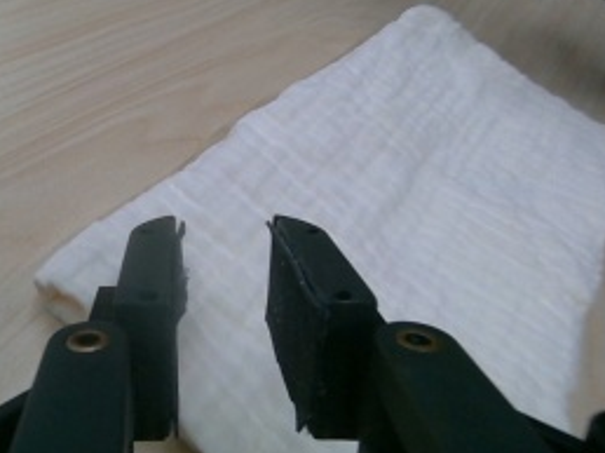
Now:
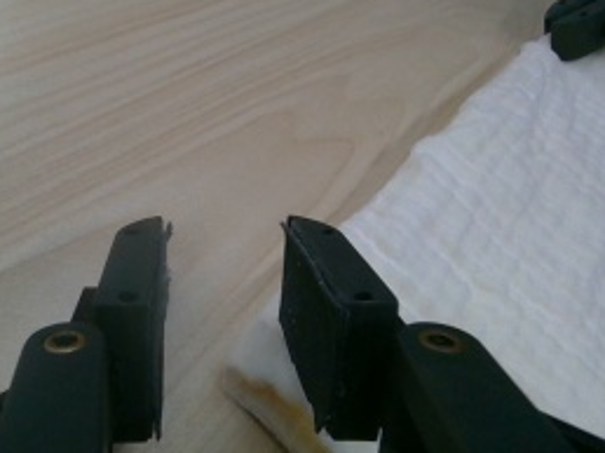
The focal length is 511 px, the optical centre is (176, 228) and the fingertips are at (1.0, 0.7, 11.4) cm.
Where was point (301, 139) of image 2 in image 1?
[151, 141]
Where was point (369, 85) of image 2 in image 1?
[225, 91]
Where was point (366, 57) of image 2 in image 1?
[227, 67]
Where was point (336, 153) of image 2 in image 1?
[182, 150]
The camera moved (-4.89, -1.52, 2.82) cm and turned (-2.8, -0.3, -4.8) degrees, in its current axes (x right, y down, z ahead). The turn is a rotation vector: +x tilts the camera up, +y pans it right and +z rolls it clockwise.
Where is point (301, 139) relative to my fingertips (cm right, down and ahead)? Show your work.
Same point in image 1: (151, 141)
Lens distortion: small
Without the rotation = (151, 141) rotated by (2.8, 0.3, 4.8) degrees = (162, 113)
Parallax in x = 162 − 301 = -139 px
Pixels from centre = 162 − 176 = -14 px
Depth = (focal length × move right − pixels from centre × move ahead) / parallax = (511 × (-4.89) − (-14) × 2.82) / (-139) = (-2498.79 − (-39.48)) / (-139) = -2459.31 / (-139) = 17.7 cm
Right of the camera = (x − centre x) × depth / focal length = (301 − 176) × 17.7 / 511 = 4.3 cm
Down from the camera = (y − centre y) × depth / focal length = (139 − 228) × 17.7 / 511 = -3.1 cm
Offset = (right, down, depth) − fingertips = (4.3, -3.1, 17.7) − (1.0, 0.7, 11.4) = (3.3, -3.8, 6.3) cm
Between the fingers? no
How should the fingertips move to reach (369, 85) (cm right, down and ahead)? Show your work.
Same point in image 1: (225, 91)
Lens distortion: small
Without the rotation = (225, 91) rotated by (2.8, 0.3, 4.8) degrees = (241, 69)
Parallax in x = 241 − 369 = -128 px
Pixels from centre = 241 − 176 = 65 px
Depth = (focal length × move right − pixels from centre × move ahead) / parallax = (511 × (-4.89) − 65 × 2.82) / (-128) = (-2498.79 − 183.3) / (-128) = -2682.09 / (-128) = 21.0 cm
Right of the camera = (x − centre x) × depth / focal length = (369 − 176) × 21.0 / 511 = 7.9 cm
Down from the camera = (y − centre y) × depth / focal length = (85 − 228) × 21.0 / 511 = -5.9 cm
Offset = (right, down, depth) − fingertips = (7.9, -5.9, 21.0) − (1.0, 0.7, 11.4) = (6.9, -6.6, 9.6) cm
Between the fingers? no
